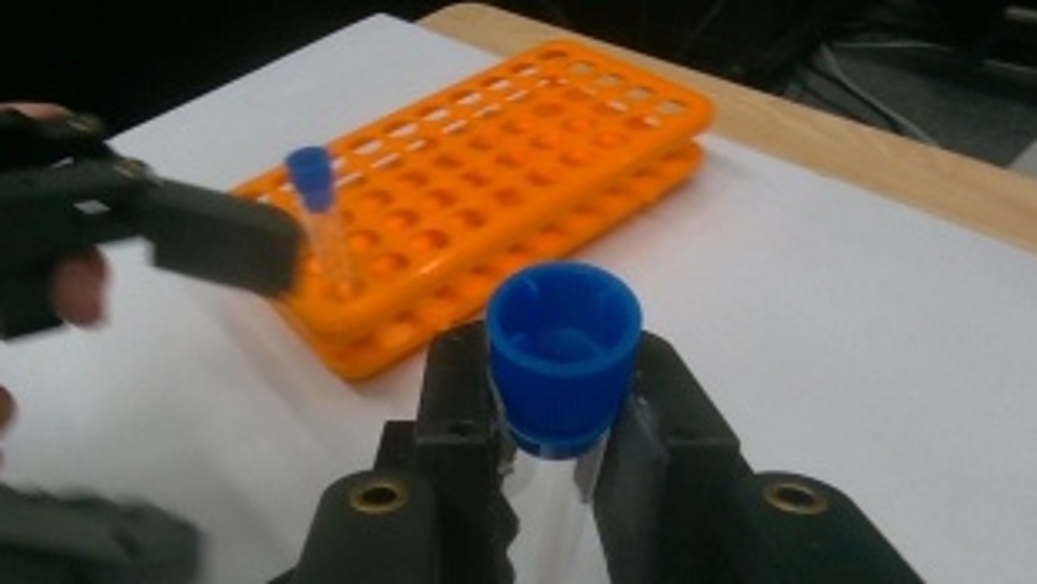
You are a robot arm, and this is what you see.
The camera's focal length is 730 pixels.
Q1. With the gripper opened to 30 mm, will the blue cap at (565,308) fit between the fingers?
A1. yes

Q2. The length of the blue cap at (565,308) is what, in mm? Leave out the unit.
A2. 22

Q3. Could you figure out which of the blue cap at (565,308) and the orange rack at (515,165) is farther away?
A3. orange rack

